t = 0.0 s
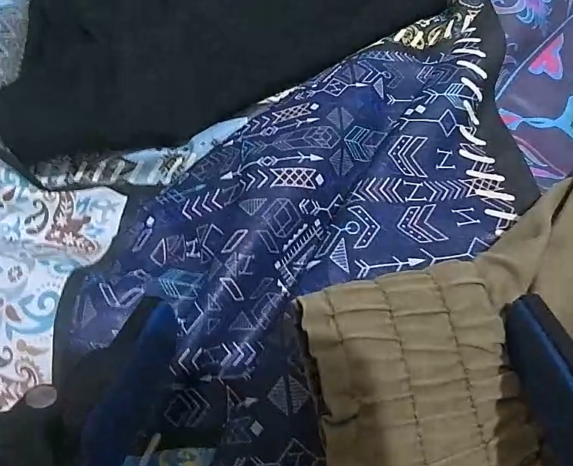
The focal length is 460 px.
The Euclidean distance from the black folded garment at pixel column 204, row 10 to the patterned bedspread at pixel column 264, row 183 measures 138 mm.
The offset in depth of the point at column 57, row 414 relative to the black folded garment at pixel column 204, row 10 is -177 mm.
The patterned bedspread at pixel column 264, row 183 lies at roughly 177 mm from the camera.
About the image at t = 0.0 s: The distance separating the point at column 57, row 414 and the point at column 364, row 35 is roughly 222 mm.
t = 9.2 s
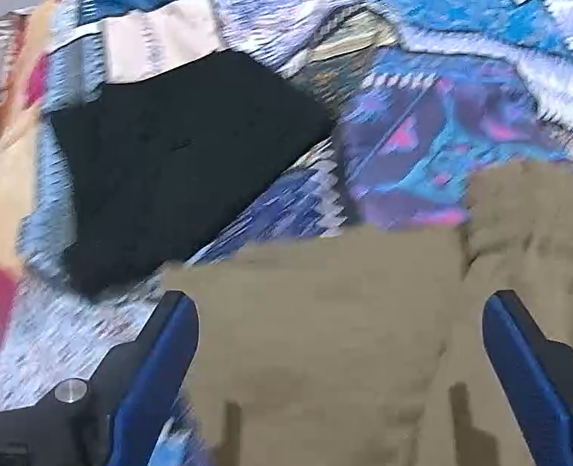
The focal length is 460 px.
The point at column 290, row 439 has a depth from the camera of 168 mm.
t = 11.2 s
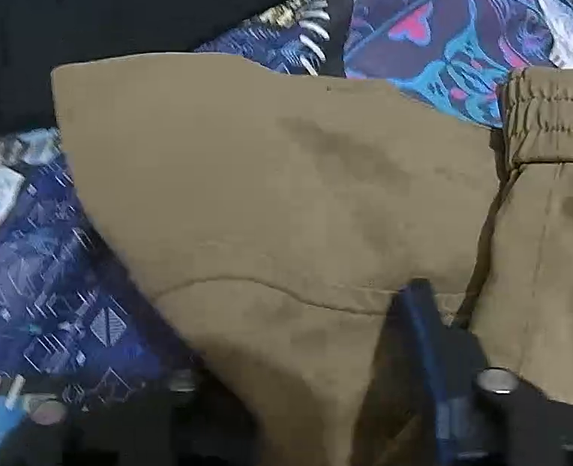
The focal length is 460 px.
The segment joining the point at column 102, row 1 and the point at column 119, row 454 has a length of 276 mm.
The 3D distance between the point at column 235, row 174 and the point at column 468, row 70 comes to 166 mm.
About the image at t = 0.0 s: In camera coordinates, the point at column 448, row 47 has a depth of 183 mm.
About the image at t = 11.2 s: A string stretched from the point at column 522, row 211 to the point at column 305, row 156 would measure 71 mm.
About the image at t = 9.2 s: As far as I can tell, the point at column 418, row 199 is 280 mm from the camera.
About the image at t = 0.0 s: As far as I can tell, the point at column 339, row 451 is 94 mm from the camera.
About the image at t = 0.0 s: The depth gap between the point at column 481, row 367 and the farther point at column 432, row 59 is 91 mm.
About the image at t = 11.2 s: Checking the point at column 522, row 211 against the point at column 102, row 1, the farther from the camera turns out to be the point at column 102, row 1.
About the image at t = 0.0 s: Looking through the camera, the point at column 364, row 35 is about 226 mm away.
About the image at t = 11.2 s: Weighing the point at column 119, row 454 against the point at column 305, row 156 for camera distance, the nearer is the point at column 119, row 454.
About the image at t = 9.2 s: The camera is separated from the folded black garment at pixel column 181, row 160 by 423 mm.
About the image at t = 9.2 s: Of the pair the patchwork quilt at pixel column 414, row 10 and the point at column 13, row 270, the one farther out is the patchwork quilt at pixel column 414, row 10.
